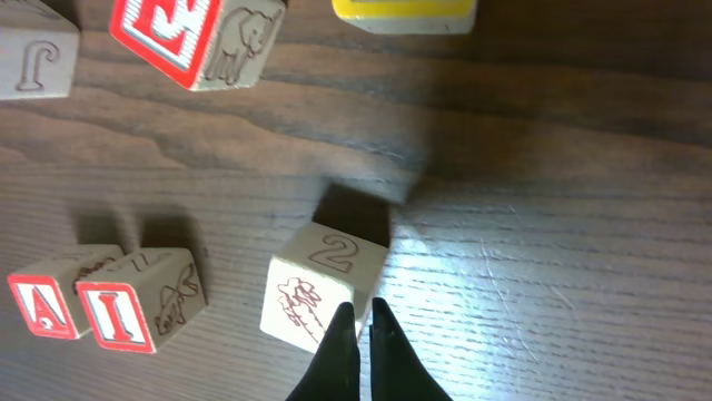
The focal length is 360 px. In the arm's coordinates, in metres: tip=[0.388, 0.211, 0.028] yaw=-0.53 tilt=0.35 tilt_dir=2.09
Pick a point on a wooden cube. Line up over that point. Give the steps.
Wooden cube: pixel (38, 35)
Where the gripper would land: (383, 272)
Gap right in the image ≈ -0.119 m
Gap up in the image ≈ 0.081 m
Image right, in the arm's axes = (cos(yaw), sin(yaw)) = (cos(-0.53), sin(-0.53)) = (0.863, -0.506)
Image up, in the arm's axes = (-sin(yaw), cos(yaw)) = (0.506, 0.863)
Move = gap right · image right + gap up · image up = -0.119 · (0.863, -0.506) + 0.081 · (0.506, 0.863) = (-0.062, 0.130) m
Target = tip + move = (0.388, 0.211) + (-0.062, 0.130) = (0.326, 0.341) m
Length of the move = √((-0.062)² + 0.130²) = 0.144 m
Lined up to begin with (within 0.02 m)? 0.144 ≥ 0.02, so no
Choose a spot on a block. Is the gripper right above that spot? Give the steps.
Block: pixel (141, 296)
Where the gripper would land: (383, 272)
Gap right in the image ≈ -0.083 m
Gap up in the image ≈ -0.009 m
Image right, in the arm's axes = (cos(yaw), sin(yaw)) = (cos(-0.53), sin(-0.53)) = (0.863, -0.506)
Image up, in the arm's axes = (-sin(yaw), cos(yaw)) = (0.506, 0.863)
Move = gap right · image right + gap up · image up = -0.083 · (0.863, -0.506) + (-0.009) · (0.506, 0.863) = (-0.076, 0.034) m
Target = tip + move = (0.388, 0.211) + (-0.076, 0.034) = (0.312, 0.245) m
Length of the move = √((-0.076)² + 0.034²) = 0.083 m
Lined up (within 0.02 m)? 0.083 ≥ 0.02, so no
